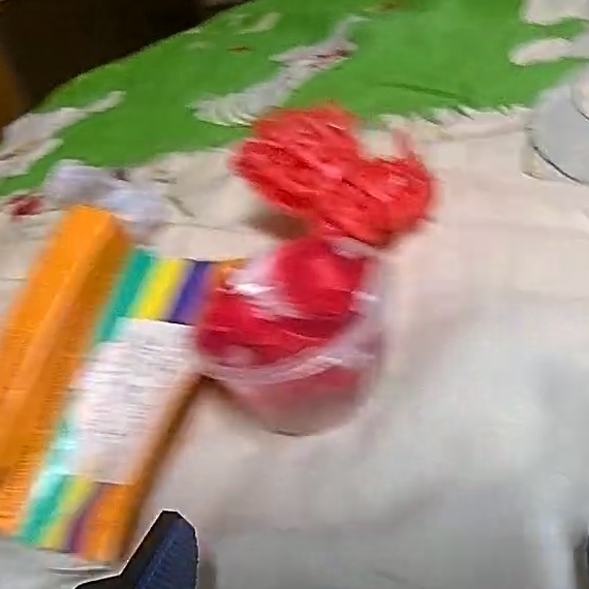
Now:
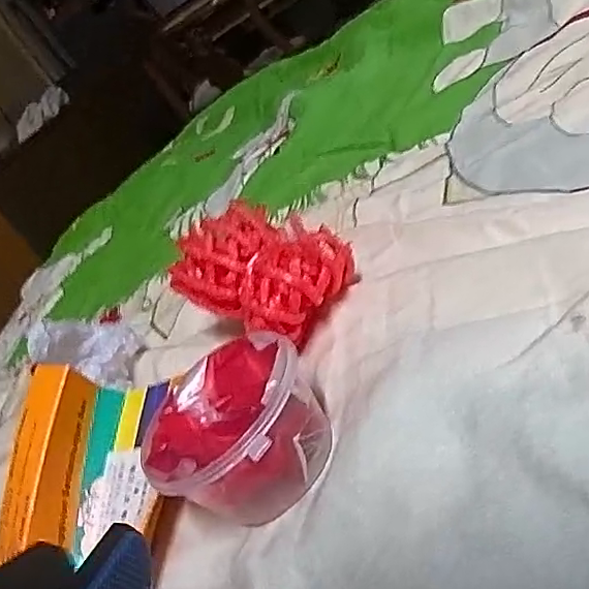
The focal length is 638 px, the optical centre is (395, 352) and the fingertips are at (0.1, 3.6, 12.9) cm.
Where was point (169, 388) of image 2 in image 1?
[219, 268]
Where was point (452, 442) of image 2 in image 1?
[528, 405]
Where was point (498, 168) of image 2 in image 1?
[581, 159]
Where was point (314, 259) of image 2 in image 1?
[404, 185]
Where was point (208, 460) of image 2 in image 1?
[276, 355]
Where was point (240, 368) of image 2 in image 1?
[313, 270]
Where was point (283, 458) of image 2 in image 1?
[351, 373]
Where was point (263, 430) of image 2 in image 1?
[353, 340]
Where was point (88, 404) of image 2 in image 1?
[120, 260]
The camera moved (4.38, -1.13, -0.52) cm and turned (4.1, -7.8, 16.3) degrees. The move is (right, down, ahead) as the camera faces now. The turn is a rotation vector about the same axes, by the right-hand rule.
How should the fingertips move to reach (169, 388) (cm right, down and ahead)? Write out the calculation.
Match in image 1: (219, 268)
Lens distortion: small
Without the rotation = (219, 268) rotated by (-4.1, 7.8, -16.3) degrees = (300, 354)
Shift in x = 300 − 169 = 131 px
Pixels from centre = 300 − 395 = -95 px
Depth = (focal length × move right − pixels from centre × move ahead) ÷ shift = (638 × 4.38 − (-95) × (-0.52)) ÷ 131 = (2794.44 − 49.4) ÷ 131 = 2745.04 ÷ 131 = 21.0 cm
Right of the camera ≈ -7.8 cm
Down from the camera ≈ 1.2 cm
Offset = (right, down, depth) − fingertips = (-7.8, 1.2, 21.0) − (0.1, 3.6, 12.9) = (-7.9, -2.4, 8.1) cm
Between the fingers? no
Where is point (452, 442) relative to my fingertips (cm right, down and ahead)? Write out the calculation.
Match in image 1: (528, 405)
Lens distortion: small
Without the rotation = (528, 405) rotated by (-4.1, 7.8, -16.3) degrees = (639, 400)
Shift in x = 639 − 452 = 187 px
Pixels from centre = 639 − 395 = 244 px
Depth = (focal length × move right − pixels from centre × move ahead) ÷ shift = (638 × 4.38 − 244 × (-0.52)) ÷ 187 = (2794.44 − (-126.88)) ÷ 187 = 2921.32 ÷ 187 = 15.6 cm
Right of the camera = (x − centre x) × depth ÷ focal length = (452 − 395) × 15.6 ÷ 638 = 1.4 cm
Down from the camera = (y − centre y) × depth ÷ focal length = (442 − 352) × 15.6 ÷ 638 = 2.2 cm
Offset = (right, down, depth) − fingertips = (1.4, 2.2, 15.6) − (0.1, 3.6, 12.9) = (1.3, -1.4, 2.7) cm
Between the fingers? no
